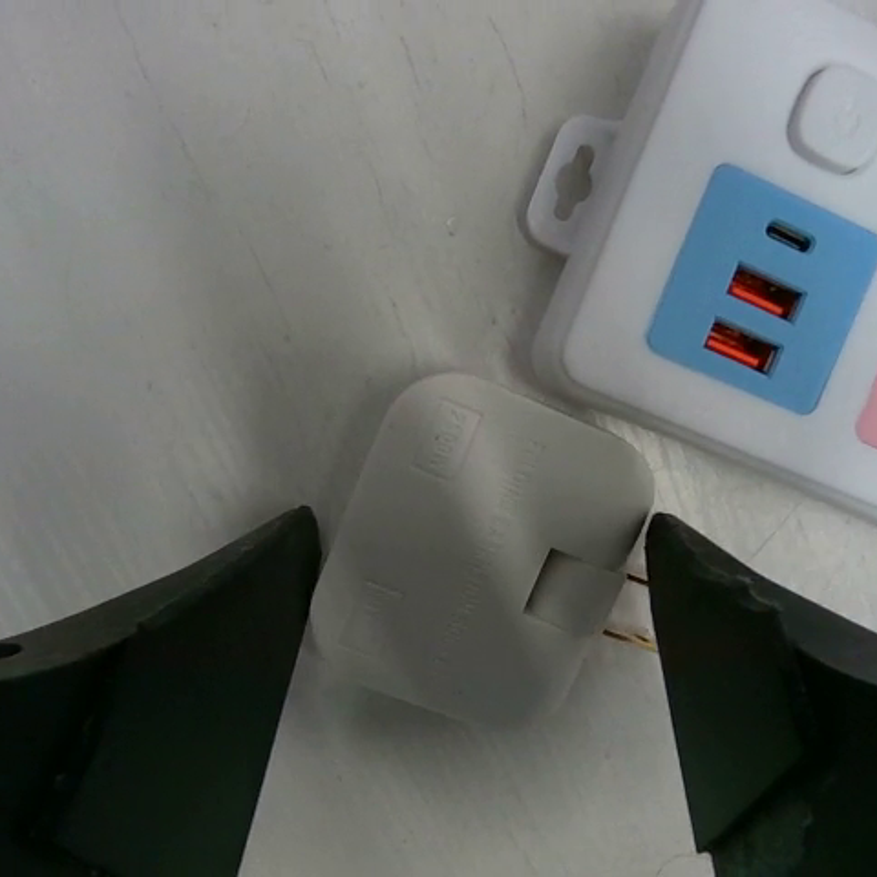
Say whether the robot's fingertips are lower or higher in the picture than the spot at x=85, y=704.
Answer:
higher
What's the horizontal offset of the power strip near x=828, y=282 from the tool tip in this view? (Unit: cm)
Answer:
right 6.1 cm
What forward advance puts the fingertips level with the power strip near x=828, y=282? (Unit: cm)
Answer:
1.9 cm
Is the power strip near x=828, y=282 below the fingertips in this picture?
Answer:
no
